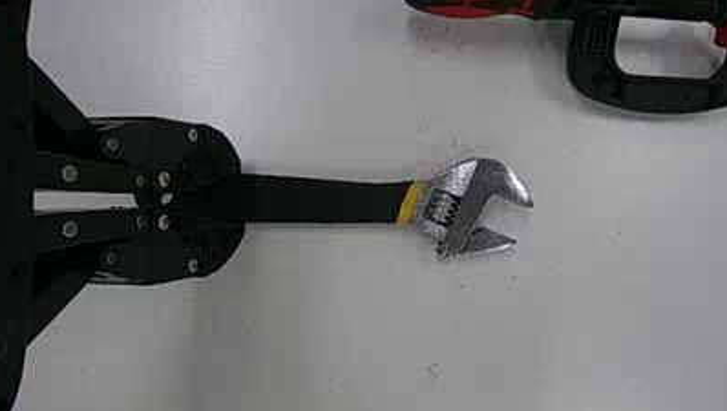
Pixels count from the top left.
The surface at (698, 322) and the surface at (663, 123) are one hundred twelve millimetres apart.
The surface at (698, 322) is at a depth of two hundred sixteen millimetres.
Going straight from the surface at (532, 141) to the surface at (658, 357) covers one hundred thirty-six millimetres.
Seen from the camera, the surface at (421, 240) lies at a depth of two hundred five millimetres.
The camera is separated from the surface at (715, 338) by two hundred sixteen millimetres.
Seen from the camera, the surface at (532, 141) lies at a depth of two hundred thirteen millimetres.
